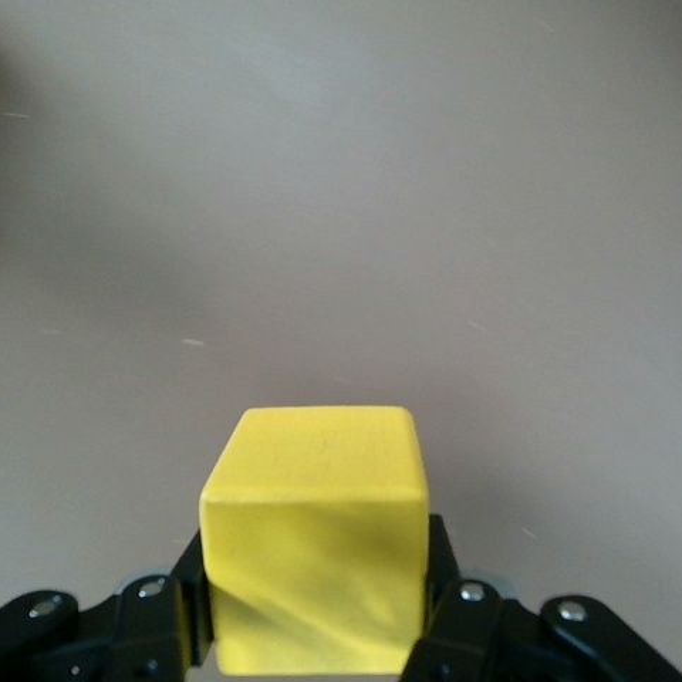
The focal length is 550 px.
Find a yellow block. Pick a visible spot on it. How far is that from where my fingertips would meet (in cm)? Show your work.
Where the fingertips would meet: pixel (329, 543), depth ~ 16.4 cm
Yellow block: pixel (313, 512), depth ~ 12.1 cm
Ahead = object depth - fingertip depth = 12.1 - 16.4 = -4.3 cm
Right of the fingertips ~ -0.1 cm
Down from the fingertips ~ -2.2 cm
Distance = sqrt(ahead**2 + right**2 + down**2) = sqrt((-4.3)**2 + (-0.1)**2 + (-2.2)**2) = 4.8 cm
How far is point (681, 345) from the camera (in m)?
0.356
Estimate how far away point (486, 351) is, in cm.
36.4
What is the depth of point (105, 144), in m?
0.358
